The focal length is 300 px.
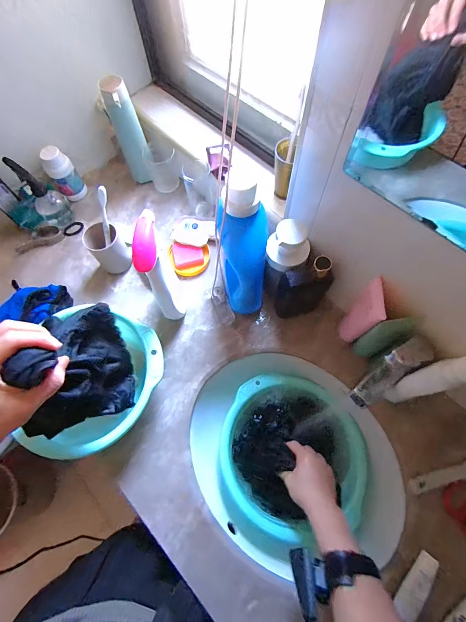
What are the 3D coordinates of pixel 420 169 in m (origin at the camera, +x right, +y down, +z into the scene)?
(0.489, -0.370, 0.774)

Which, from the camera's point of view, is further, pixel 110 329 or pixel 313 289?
pixel 313 289

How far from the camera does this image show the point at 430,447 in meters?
0.54

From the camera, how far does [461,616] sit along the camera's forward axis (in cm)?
43.9

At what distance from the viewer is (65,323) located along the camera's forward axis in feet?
1.35

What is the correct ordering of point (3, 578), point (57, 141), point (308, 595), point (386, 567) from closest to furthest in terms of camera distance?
point (308, 595) < point (386, 567) < point (57, 141) < point (3, 578)

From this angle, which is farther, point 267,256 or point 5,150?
point 5,150

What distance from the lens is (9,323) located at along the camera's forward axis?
0.32 metres

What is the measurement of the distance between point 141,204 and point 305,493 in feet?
2.43

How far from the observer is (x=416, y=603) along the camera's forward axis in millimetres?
442

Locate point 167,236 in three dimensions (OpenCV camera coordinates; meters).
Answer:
(-0.157, -0.180, 0.714)

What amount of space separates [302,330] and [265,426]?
0.734 feet

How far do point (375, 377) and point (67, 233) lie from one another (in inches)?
30.09

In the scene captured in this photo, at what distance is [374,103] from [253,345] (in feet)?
2.07

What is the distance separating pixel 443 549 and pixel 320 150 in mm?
652

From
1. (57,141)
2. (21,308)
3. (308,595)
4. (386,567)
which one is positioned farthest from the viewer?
(57,141)

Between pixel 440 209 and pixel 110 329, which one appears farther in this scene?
pixel 440 209

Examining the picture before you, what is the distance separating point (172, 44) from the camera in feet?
2.28

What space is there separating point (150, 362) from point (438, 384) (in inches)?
17.81

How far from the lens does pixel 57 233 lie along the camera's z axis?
0.74 m

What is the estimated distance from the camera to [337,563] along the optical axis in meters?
0.38

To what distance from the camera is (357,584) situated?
35.5 cm

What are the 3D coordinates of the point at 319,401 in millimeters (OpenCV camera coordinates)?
(187, 196, 645)
